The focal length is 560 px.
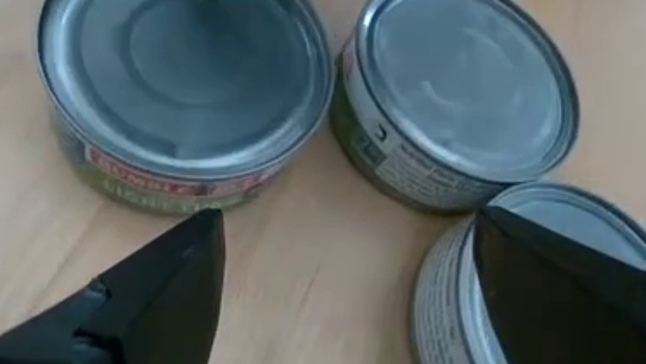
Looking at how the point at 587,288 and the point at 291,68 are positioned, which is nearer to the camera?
the point at 587,288

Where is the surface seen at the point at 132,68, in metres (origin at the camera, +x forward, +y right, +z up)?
(0.149, -0.052, 0.031)

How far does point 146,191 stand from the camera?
15.3 centimetres

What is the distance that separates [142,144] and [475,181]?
0.101 metres

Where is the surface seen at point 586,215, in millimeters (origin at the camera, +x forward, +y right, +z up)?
(184, 83, -10)

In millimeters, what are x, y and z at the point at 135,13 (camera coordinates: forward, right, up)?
(156, -54, 49)

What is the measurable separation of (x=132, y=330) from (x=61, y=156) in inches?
4.65

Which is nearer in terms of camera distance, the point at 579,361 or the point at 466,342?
the point at 579,361

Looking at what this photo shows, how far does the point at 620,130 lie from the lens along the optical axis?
0.257 metres

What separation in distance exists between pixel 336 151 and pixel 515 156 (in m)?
0.059

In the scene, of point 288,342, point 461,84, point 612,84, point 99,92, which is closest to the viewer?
point 99,92

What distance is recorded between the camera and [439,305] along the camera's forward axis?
0.164 meters

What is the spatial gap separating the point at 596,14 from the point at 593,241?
0.159m

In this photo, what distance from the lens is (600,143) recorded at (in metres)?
0.249

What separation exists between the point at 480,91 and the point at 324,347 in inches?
3.90

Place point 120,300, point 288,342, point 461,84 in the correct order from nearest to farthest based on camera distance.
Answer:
point 120,300
point 288,342
point 461,84

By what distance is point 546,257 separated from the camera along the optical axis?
0.084 metres

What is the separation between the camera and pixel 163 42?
6.17 inches

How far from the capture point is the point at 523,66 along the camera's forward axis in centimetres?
20.4

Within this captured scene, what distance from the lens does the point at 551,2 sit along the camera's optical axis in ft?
0.919

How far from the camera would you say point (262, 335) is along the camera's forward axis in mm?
165

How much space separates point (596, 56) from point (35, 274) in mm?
259

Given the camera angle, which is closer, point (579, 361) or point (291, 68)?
point (579, 361)
